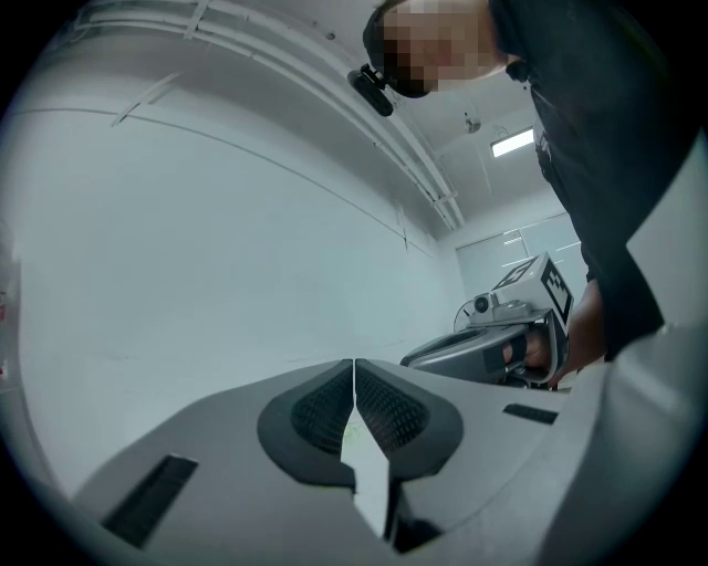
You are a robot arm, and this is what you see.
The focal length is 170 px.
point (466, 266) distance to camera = 234.4 centimeters.
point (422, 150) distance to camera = 123.8 centimeters.
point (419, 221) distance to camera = 227.5 centimeters.
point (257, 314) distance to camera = 61.0 centimeters.
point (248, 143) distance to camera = 67.0 centimeters.
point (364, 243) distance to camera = 120.5 centimeters.
